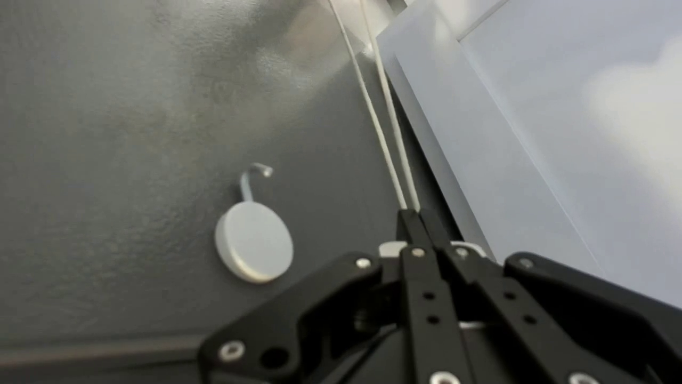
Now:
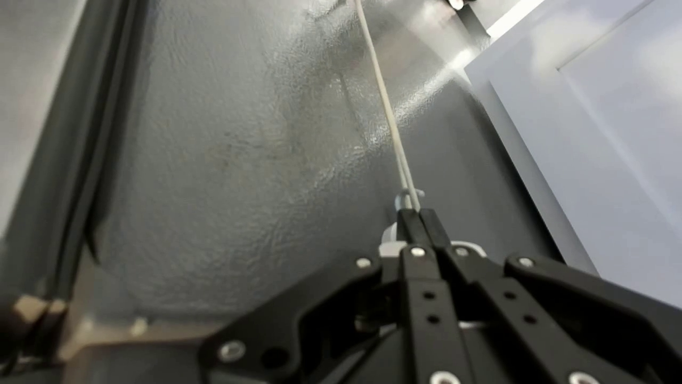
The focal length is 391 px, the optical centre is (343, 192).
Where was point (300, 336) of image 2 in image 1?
on the gripper
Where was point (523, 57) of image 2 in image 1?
[427, 28]
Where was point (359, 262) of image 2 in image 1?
on the gripper
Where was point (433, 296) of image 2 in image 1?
on the gripper
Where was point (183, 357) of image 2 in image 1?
on the gripper
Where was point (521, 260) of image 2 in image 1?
on the gripper
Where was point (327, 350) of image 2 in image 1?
on the gripper
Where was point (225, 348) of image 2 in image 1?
on the gripper
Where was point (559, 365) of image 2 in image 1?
on the gripper
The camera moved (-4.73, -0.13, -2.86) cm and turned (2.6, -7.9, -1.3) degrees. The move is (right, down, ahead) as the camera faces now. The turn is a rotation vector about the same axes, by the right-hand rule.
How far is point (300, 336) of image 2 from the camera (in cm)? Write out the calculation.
Match in image 1: it moves with the camera, so can't triangulate
Depth by eye: about 9.4 cm
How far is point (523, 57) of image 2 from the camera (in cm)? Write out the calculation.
Match in image 1: (427, 28)
Lens distortion: small
Without the rotation = (427, 28) rotated by (-2.6, 7.9, 1.3) degrees = (487, 45)
Disparity in x = 487 - 523 = -36 px
Pixels from centre = 487 - 343 = 144 px
Depth = (focal length * move right - pixels from centre * move ahead) / disparity = (391 * (-4.73) - 144 * (-2.86)) / (-36) = (-1849.43 - (-411.84)) / (-36) = -1437.59 / (-36) = 39.9 cm
